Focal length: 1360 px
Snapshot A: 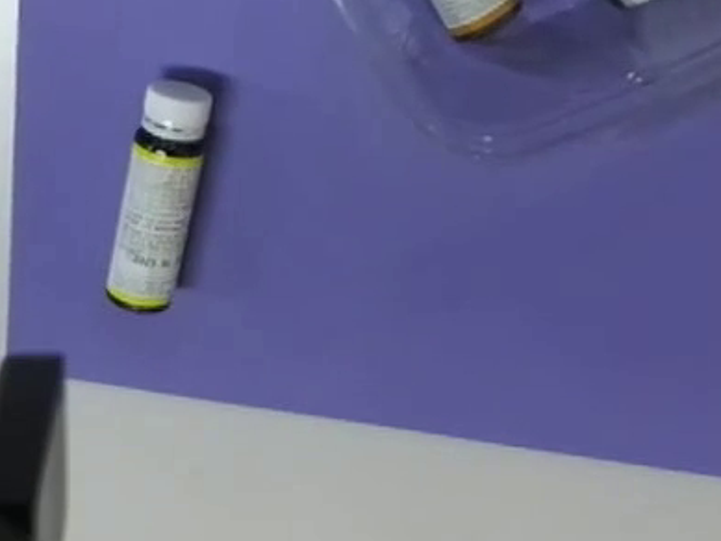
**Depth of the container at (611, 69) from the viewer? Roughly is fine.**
Around 0.45 m.

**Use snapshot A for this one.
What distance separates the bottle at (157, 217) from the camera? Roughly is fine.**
Around 0.45 m.

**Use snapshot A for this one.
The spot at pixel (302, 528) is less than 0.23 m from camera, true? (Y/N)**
N.

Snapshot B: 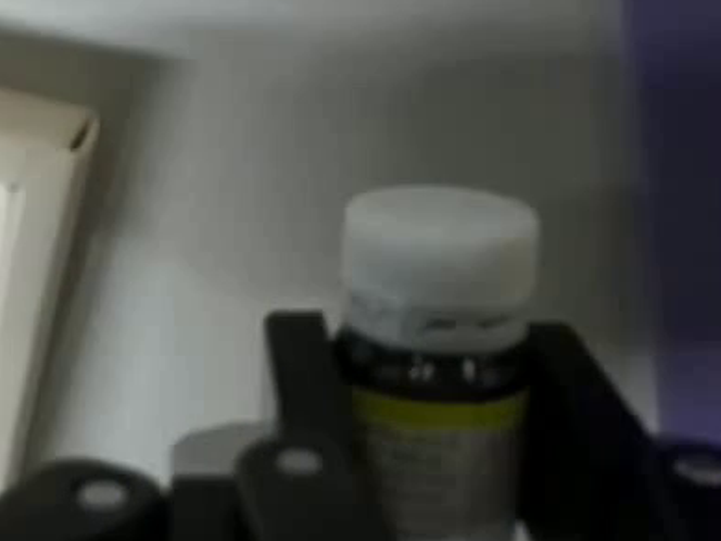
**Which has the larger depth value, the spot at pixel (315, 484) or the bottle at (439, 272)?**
The bottle at (439, 272).

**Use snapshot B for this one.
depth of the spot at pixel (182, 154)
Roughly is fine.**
Around 0.19 m.

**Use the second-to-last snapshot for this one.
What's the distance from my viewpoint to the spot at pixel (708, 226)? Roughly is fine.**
Around 0.48 m.

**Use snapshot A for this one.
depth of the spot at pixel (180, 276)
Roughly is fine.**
Around 0.48 m.

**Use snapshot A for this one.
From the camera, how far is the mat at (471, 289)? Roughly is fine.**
Around 0.49 m.

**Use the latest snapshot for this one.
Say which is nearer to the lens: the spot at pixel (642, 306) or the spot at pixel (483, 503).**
The spot at pixel (483, 503).

